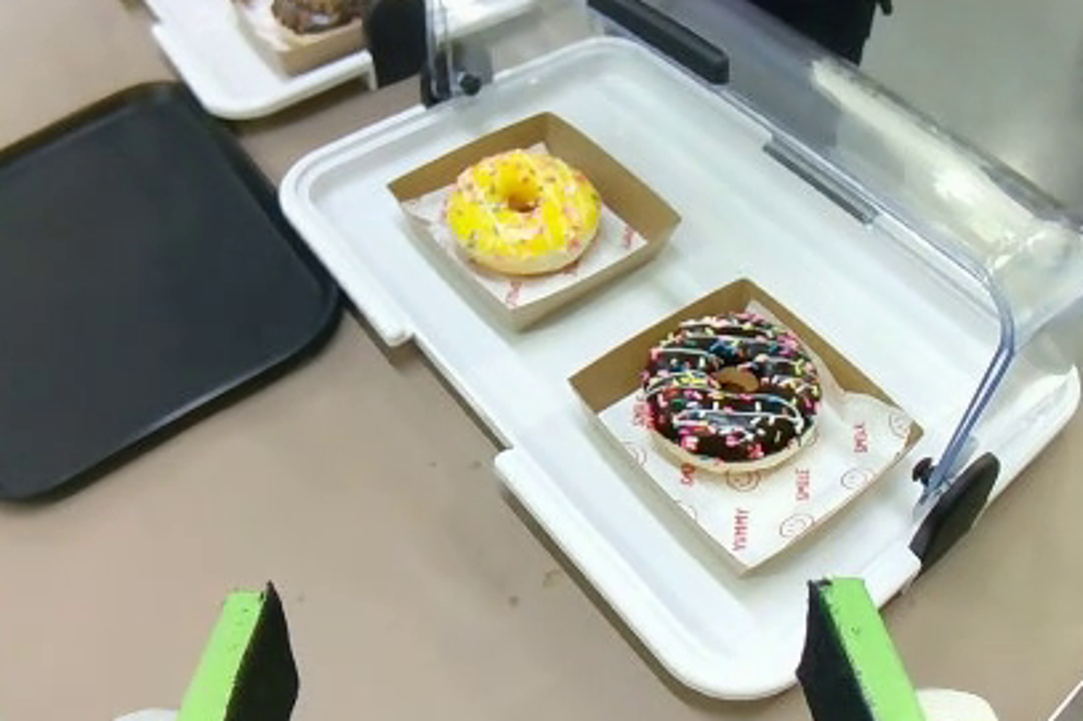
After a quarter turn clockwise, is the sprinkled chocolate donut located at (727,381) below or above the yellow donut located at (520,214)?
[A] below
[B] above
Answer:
[A] below
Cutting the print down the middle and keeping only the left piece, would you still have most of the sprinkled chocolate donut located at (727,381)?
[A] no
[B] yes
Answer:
[A] no
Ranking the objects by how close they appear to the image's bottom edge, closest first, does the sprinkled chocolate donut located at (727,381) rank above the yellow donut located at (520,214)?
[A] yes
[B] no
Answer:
[A] yes
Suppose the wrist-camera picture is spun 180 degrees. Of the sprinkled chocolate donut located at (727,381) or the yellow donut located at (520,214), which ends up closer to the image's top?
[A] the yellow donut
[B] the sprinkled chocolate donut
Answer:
[B] the sprinkled chocolate donut
